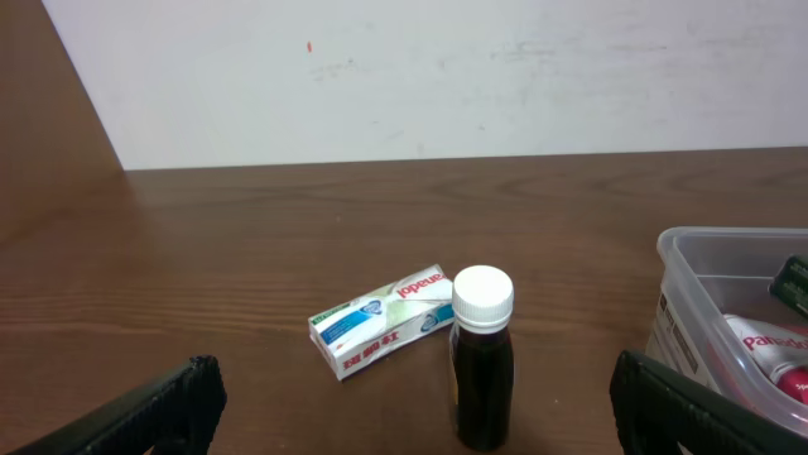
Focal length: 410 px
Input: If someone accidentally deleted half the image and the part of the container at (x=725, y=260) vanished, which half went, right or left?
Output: Right.
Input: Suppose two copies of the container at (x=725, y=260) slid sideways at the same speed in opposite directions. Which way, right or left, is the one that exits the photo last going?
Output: Left.
